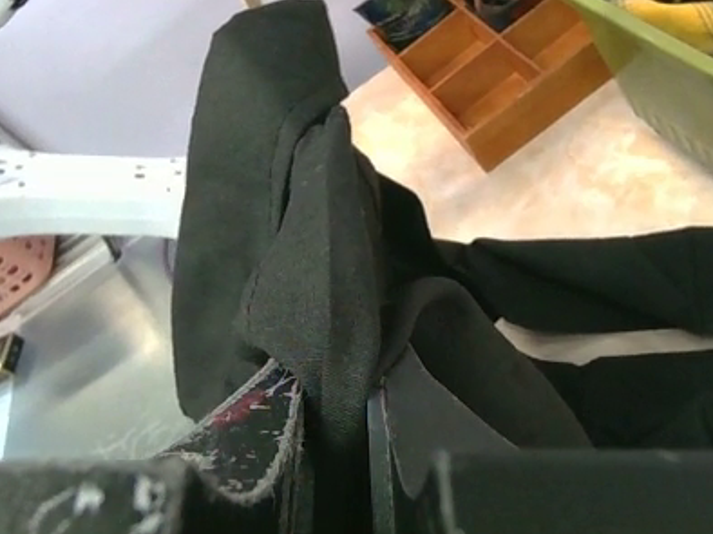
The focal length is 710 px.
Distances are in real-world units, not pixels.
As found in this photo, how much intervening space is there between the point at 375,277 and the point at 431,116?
2.042 feet

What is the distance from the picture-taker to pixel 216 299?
0.642 ft

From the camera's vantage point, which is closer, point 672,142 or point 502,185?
point 672,142

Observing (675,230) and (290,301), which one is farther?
(675,230)

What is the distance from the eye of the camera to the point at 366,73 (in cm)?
87.6

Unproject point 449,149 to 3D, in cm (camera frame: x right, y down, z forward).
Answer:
(9.0, -11.4, 68.0)

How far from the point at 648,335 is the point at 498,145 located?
22.6 cm

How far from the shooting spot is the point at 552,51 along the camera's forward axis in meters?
0.656

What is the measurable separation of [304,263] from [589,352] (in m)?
0.402

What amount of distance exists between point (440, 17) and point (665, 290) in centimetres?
40.1

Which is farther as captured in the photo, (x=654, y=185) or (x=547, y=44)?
(x=547, y=44)

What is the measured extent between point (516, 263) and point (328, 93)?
340 millimetres

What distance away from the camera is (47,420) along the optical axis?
793 mm

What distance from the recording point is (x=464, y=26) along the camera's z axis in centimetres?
70.9

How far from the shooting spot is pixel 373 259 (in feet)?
0.415

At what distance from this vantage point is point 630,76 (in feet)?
1.579

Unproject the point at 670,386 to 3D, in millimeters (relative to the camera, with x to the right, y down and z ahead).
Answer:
(188, 71, 424)

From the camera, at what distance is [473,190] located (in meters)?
0.631

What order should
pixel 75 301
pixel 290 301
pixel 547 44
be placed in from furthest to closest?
pixel 75 301
pixel 547 44
pixel 290 301

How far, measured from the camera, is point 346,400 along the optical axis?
9.6 cm

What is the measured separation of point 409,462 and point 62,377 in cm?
83.6

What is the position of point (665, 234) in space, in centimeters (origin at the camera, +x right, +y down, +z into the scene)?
(20.5, -2.2, 46.5)

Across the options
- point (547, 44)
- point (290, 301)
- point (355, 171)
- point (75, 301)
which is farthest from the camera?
point (75, 301)
